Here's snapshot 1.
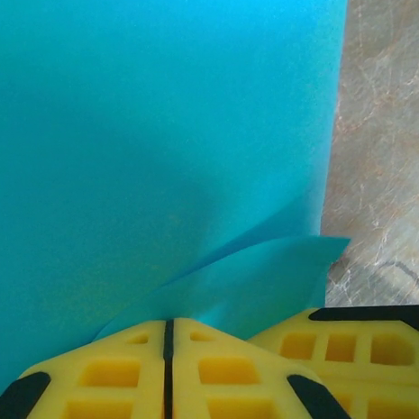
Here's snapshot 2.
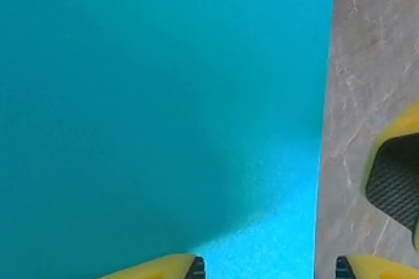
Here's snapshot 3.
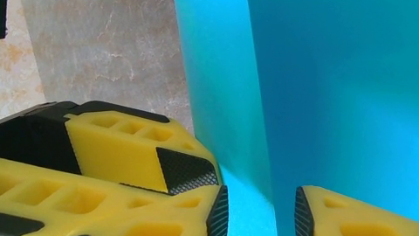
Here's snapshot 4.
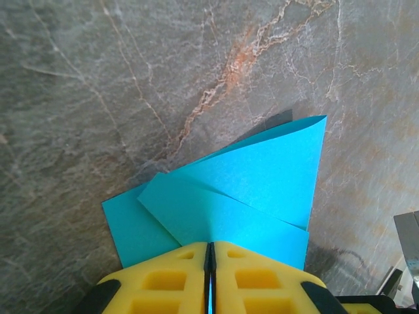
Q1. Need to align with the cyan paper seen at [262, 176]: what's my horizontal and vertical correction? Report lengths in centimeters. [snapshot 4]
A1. right by 1.9 centimetres / up by 2.3 centimetres

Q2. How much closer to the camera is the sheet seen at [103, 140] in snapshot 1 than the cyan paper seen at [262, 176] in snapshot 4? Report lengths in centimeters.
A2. 3.7 centimetres

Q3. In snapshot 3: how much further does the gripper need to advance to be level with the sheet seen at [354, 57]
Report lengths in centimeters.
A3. roughly 4.0 centimetres

